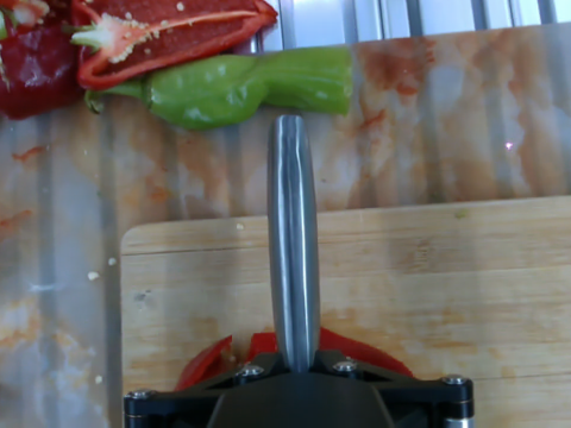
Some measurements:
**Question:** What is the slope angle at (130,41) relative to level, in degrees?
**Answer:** Approximately 34°.

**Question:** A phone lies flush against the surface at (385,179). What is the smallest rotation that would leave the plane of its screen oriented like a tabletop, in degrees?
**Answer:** Approximately 0°.

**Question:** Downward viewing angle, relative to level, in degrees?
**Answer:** Approximately 80°.

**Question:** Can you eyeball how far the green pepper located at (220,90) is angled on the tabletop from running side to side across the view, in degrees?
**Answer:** Approximately 5°.

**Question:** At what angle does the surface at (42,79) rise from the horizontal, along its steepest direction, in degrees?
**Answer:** Approximately 43°.

